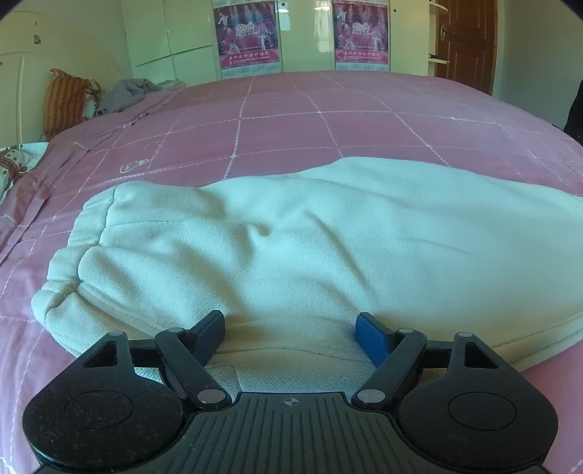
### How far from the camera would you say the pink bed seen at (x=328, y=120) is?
44.6 cm.

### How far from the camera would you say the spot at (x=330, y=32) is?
133.9 cm.

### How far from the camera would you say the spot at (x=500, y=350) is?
12.9 cm.

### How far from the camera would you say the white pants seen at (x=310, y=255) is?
19.8 cm.

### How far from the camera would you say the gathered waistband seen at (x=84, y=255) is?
16.6 cm.

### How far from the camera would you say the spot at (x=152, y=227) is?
19.9 cm.

